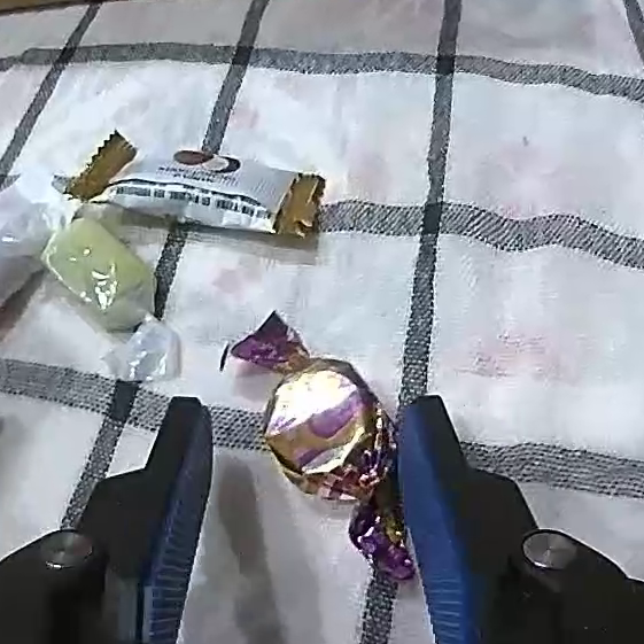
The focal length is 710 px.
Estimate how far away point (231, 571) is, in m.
0.121
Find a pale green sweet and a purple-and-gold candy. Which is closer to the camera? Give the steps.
Pale green sweet: pixel (111, 282), depth ~ 15.0 cm
Purple-and-gold candy: pixel (328, 432), depth ~ 11.9 cm
Depths: 11.9 < 15.0
Closer: purple-and-gold candy
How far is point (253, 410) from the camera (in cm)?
14.0
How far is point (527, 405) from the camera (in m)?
0.132
